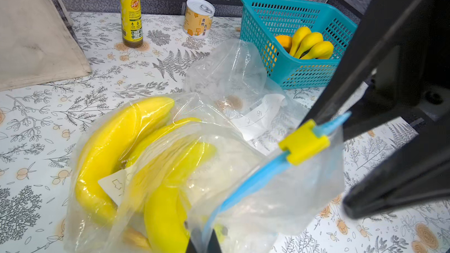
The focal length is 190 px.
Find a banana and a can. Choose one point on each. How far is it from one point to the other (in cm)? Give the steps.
Banana: at (133, 123), depth ≈ 21.1 cm
Can: at (200, 9), depth ≈ 46.9 cm
Gap in the image plane ≈ 28.8 cm
Depth gap = 46.9 - 21.1 = 25.8 cm
Straight-line distance = √(gap in the image plane² + depth gap²) = √(28.8² + 25.8²) = 38.7 cm
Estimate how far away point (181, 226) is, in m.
0.142
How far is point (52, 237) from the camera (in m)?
0.217
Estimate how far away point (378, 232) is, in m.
0.314
